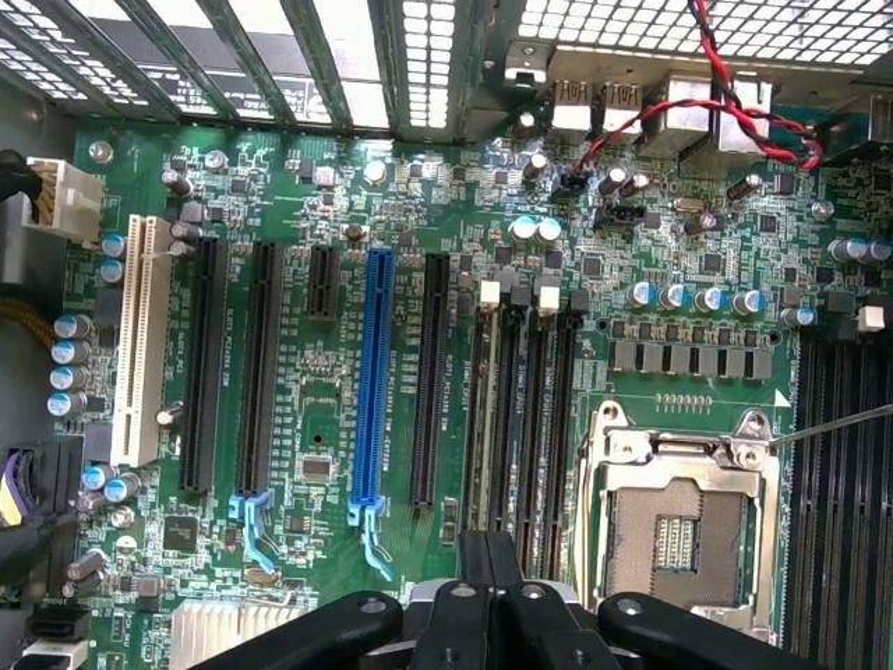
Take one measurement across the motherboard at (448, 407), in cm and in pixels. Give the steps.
True size ≈ 27.1 cm
Edges: (56, 394), (793, 420)
Size in the image = √((793 − 56)² + (420 − 394)²) = 737 px
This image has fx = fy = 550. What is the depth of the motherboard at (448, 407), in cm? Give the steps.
Distance = focal length × true size ÷ size in the image = 550 × 27.1 ÷ 737 = 20.2 cm
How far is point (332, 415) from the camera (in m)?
0.203
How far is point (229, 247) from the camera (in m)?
0.202
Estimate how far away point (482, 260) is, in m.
0.206
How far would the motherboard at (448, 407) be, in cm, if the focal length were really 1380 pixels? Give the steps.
Distance = focal length × true size ÷ size in the image = 1380 × 27.1 ÷ 737 = 50.7 cm
